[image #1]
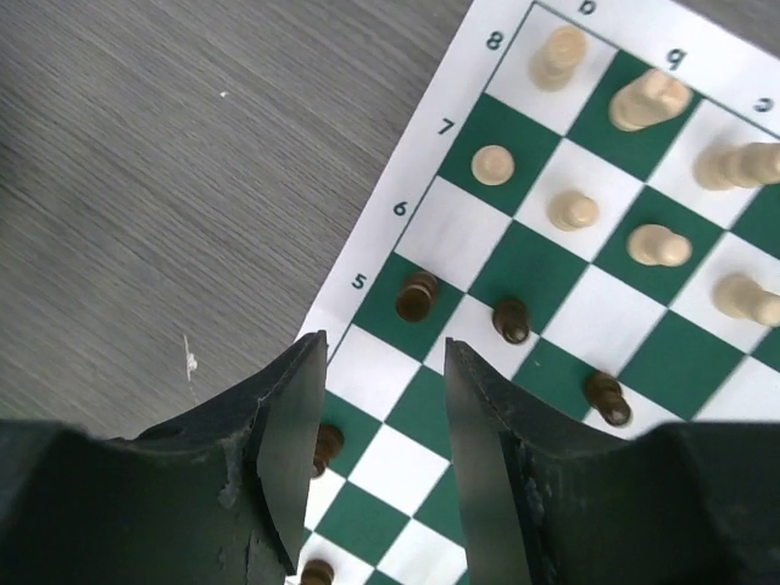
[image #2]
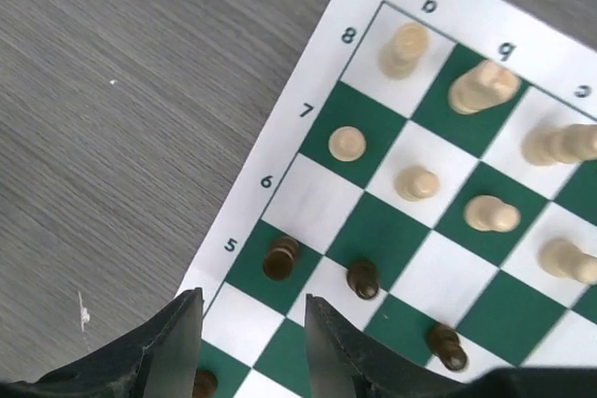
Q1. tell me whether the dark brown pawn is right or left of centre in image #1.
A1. right

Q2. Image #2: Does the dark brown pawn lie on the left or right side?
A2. right

